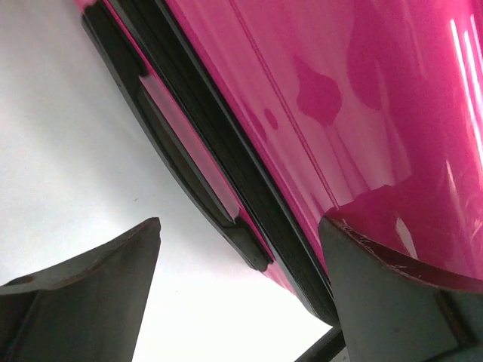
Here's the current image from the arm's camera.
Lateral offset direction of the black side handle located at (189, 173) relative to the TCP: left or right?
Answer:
left
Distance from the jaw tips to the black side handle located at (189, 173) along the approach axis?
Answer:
2.4 inches
